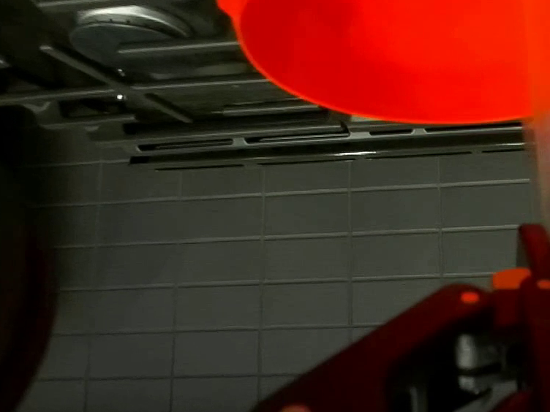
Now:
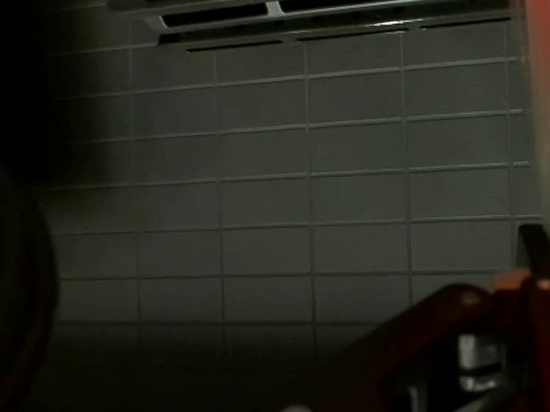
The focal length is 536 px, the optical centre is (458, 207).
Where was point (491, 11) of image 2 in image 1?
[426, 148]
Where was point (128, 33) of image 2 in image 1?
[101, 151]
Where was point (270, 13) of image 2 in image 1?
[236, 144]
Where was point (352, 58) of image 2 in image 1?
[306, 180]
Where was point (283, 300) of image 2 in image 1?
[230, 400]
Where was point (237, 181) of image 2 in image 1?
[193, 287]
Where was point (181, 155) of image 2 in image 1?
[141, 262]
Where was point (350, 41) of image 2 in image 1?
[305, 165]
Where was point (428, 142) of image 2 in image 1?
[370, 255]
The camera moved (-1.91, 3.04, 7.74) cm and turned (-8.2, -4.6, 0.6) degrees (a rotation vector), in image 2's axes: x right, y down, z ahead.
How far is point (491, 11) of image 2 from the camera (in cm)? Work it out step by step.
Same point in image 1: (426, 148)
Lens distortion: small
With the camera's turn undone = (426, 148) rotated by (8.2, 4.6, -0.6) degrees = (468, 69)
Disparity in y = 69 − 11 = 58 px
Pixels from centre = 69 − 207 = -138 px
Depth = (focal length × move down − pixels from centre × move ahead) ÷ disparity = (536 × 3.04 − (-138) × 7.74) ÷ 58 = (1629.44 − (-1068.12)) ÷ 58 = 2697.56 ÷ 58 = 46.5 cm
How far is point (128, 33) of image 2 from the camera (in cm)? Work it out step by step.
Same point in image 1: (101, 151)
Lens distortion: small
With the camera's turn undone = (101, 151) rotated by (8.2, 4.6, -0.6) degrees = (152, 80)
Disparity in y = 80 − 33 = 47 px
Pixels from centre = 80 − 207 = -127 px
Depth = (focal length × move down − pixels from centre × move ahead) ÷ disparity = (536 × 3.04 − (-127) × 7.74) ÷ 47 = (1629.44 − (-982.98)) ÷ 47 = 2612.42 ÷ 47 = 55.6 cm
